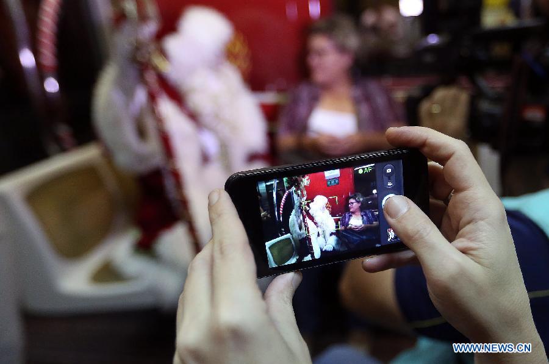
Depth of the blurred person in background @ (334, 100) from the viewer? 83.8 in.
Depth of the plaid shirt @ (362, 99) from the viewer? 82.8 in.
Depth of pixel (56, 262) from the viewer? 73.7 in.
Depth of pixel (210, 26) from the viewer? 76.8 in.
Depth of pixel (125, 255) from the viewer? 74.2 in.
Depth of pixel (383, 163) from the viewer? 30.3 in.
